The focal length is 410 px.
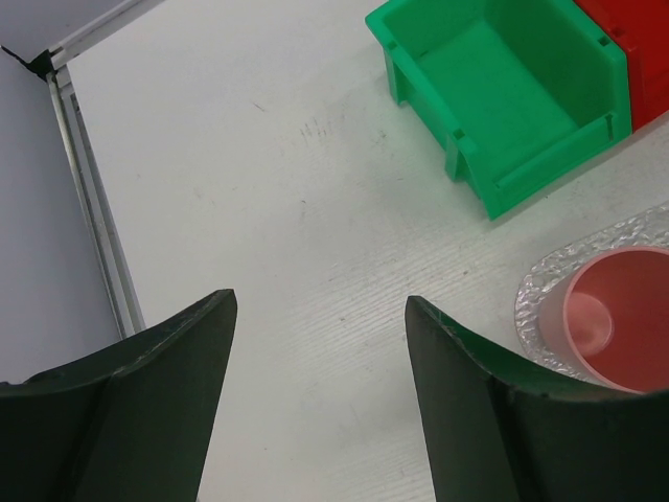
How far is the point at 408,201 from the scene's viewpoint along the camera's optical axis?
362 mm

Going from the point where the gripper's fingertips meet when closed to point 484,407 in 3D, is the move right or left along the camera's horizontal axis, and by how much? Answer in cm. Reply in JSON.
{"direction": "right", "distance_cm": 3.1}

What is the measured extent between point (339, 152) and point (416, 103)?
81mm

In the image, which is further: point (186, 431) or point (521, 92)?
point (521, 92)

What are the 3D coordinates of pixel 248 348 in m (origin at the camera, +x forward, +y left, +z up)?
(0.371, 0.076, -0.084)

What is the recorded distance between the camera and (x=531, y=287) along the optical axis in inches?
12.80

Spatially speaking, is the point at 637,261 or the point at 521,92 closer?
the point at 637,261

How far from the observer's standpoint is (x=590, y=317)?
30.5 centimetres

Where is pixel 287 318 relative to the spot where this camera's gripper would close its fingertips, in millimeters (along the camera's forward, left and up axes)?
(218, 35, -39)

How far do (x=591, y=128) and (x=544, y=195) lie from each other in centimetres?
6.1

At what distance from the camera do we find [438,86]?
374 mm

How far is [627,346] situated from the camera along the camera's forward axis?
0.903 feet

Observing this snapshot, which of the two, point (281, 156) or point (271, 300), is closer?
point (271, 300)

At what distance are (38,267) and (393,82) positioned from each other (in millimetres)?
377

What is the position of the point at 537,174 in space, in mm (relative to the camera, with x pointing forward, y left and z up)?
(307, -154, 61)

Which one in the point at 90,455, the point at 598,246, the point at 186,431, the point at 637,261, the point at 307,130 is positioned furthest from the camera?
the point at 307,130

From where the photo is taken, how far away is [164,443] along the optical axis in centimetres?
9.1

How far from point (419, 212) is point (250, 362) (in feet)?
0.657

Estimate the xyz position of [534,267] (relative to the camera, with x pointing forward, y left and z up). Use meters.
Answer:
(0.327, -0.162, -0.009)

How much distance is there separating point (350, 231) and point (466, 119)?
0.467 ft

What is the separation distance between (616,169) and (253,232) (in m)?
0.314

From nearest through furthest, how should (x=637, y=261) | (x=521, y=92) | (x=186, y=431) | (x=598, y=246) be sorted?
(x=186, y=431), (x=637, y=261), (x=598, y=246), (x=521, y=92)

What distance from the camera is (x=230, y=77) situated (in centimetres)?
43.0

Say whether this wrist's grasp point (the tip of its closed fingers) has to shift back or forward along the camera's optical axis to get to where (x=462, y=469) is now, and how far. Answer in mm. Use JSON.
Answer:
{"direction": "back", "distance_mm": 66}

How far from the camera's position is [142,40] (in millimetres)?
468

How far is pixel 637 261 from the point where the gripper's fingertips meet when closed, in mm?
194

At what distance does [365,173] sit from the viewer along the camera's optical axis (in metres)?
0.376
